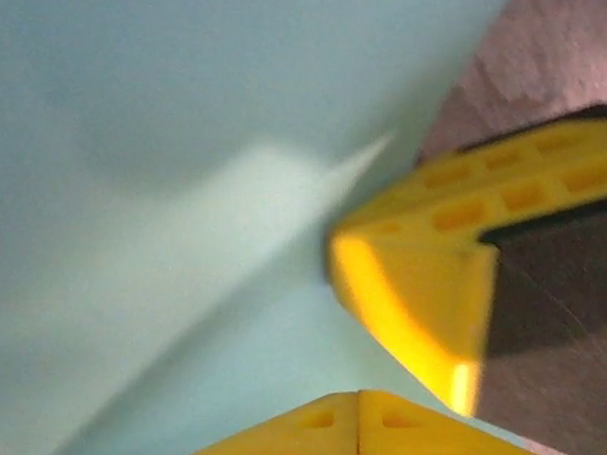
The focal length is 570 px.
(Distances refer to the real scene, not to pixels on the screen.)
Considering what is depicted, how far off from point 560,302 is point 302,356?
5.6 centimetres

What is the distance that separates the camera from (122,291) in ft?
0.30

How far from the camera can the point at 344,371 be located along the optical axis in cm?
13.4

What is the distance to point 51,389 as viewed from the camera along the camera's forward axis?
0.289 ft

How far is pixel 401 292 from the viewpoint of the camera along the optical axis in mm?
103

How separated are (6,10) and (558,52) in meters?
0.16

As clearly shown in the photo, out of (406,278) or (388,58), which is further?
(388,58)

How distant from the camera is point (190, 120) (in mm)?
93

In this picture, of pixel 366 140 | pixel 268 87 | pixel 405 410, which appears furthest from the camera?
pixel 366 140

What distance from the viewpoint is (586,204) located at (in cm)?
8.6

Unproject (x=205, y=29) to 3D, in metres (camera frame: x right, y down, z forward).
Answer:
(-0.016, -0.032, 0.091)

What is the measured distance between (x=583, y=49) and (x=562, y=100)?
20 millimetres

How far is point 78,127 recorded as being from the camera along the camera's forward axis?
8.2cm

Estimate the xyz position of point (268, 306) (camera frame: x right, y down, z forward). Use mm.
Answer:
(-7, 16, 114)

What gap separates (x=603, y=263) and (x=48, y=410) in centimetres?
8.7

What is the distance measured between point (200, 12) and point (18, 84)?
0.03 meters

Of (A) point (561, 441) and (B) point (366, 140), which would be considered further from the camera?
(B) point (366, 140)

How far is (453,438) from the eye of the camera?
7.2 cm

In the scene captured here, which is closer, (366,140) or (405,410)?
(405,410)

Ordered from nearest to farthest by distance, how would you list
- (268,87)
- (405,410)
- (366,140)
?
1. (405,410)
2. (268,87)
3. (366,140)

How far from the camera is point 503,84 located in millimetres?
154

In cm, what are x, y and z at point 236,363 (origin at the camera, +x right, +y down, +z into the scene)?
(-1.3, 2.6, 11.1)

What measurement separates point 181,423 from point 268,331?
0.02m
